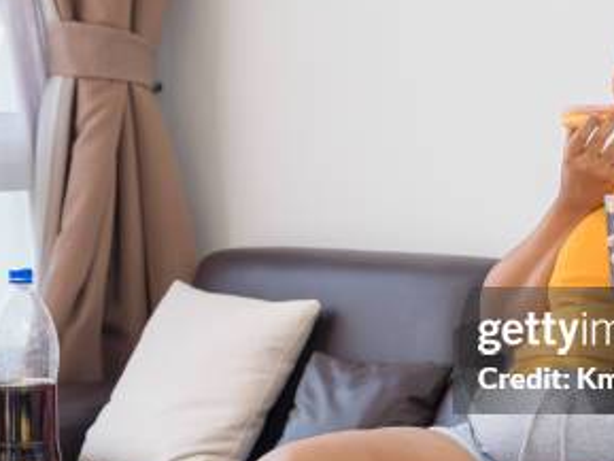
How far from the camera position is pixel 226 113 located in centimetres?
373

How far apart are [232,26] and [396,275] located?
1.04m

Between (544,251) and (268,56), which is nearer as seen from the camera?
(544,251)

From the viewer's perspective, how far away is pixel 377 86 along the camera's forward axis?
10.8 ft

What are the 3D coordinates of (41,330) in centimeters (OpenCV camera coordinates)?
(-57, 21, 326)

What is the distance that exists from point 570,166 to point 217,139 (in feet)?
5.20

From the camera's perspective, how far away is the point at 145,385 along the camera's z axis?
3.03 meters

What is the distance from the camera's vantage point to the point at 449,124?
3119 millimetres

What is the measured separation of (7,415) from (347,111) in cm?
168

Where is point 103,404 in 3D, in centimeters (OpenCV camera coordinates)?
(-43, 37, 322)

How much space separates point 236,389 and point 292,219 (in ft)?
2.28

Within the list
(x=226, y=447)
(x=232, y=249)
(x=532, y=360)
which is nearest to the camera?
(x=532, y=360)

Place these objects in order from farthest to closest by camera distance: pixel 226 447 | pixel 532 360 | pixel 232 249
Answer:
1. pixel 232 249
2. pixel 226 447
3. pixel 532 360

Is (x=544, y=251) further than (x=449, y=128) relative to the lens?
No

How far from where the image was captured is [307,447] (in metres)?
2.12

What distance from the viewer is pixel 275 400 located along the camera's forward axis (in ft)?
9.78

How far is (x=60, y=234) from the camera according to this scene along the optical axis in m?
3.57

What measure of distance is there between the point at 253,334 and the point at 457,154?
0.56 metres

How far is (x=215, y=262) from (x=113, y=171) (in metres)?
0.39

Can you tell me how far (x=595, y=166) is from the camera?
7.52ft

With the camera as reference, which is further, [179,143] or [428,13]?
[179,143]

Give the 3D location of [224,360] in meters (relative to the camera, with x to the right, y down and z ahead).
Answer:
(-0.16, 0.25, 2.97)

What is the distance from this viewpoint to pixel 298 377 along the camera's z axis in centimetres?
304
